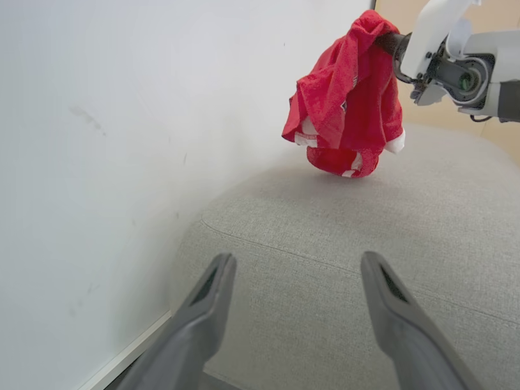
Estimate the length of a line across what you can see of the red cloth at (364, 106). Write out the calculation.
True size: about 16.1 cm
Endpoints: (317, 62), (401, 140)
Apparent size = sqrt((401 - 317)^2 + (140 - 62)^2) = 115 px
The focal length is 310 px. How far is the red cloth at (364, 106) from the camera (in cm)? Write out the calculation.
Depth = focal length * true size / apparent size = 310 * 16.1 / 115 = 43.4 cm
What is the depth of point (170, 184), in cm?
52.4
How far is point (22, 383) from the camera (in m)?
0.37
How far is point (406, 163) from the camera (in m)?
0.58
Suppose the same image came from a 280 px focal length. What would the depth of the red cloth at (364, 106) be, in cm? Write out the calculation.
Depth = focal length * true size / apparent size = 280 * 16.1 / 115 = 39.2 cm
